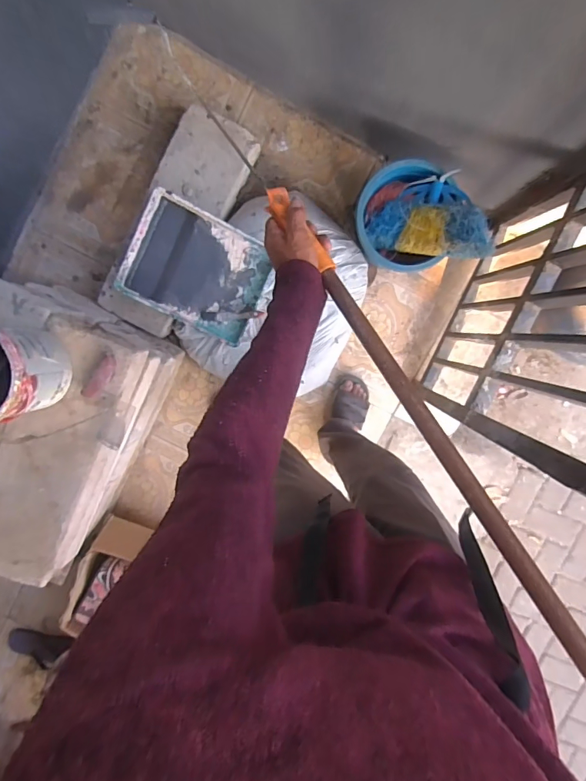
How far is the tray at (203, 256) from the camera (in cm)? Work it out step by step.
Endpoints: (133, 235), (269, 303)
True span ≈ 40.3 cm
Apparent span = √((269 - 133)² + (303 - 235)²) = 152 px
Focal length ≈ 430 px
Depth = focal length × true span / apparent span = 430 × 40.3 / 152 = 114.0 cm
